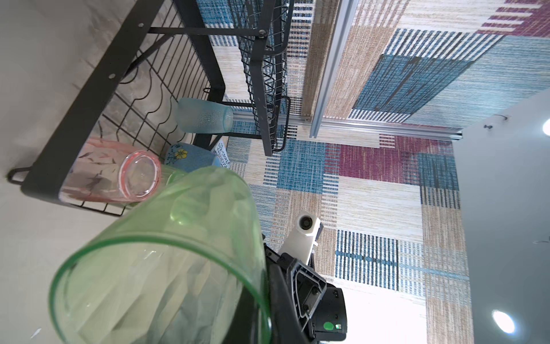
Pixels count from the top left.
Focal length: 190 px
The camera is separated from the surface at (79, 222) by 28.8 centimeters.
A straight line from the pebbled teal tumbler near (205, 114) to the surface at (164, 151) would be 12.2 centimeters long.
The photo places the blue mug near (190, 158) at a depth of 42.3 centimeters.
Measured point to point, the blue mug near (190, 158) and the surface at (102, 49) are 21.5 centimeters apart.
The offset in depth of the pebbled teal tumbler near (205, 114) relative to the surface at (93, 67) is 15.4 centimeters.
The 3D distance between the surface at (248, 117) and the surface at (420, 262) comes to 86.9 centimeters.
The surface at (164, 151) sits 43.4 centimeters from the camera.
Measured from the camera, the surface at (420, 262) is 69.0 centimeters away.
